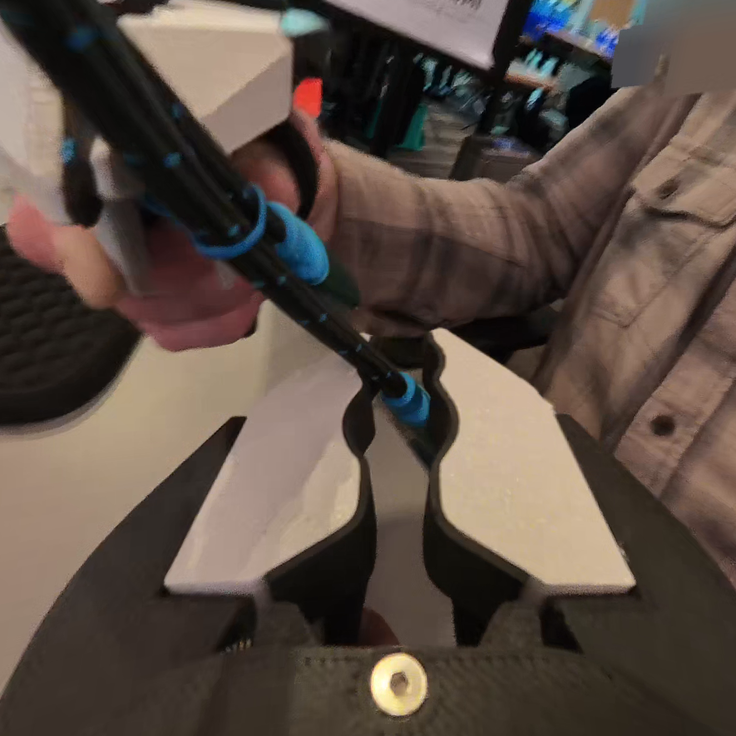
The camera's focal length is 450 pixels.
From the camera's point of view, which is nearer: the spot at pixel column 678, row 255 or the spot at pixel column 494, row 217?
Answer: spot at pixel column 678, row 255
what is distance of the spot at pixel column 380, row 20 to the camera
Measure in mm. Just the number.
Answer: 507
So how far away from us is the spot at pixel column 625, row 494 in this picture? Measure in mm. Just the number.
Answer: 72
Estimate how far from the lens the spot at pixel column 39, row 246 is. Measure in mm. Just the number.
Answer: 130
Need depth of the spot at pixel column 326, row 412 from the camera. Measure in mm. Just the number.
Answer: 95
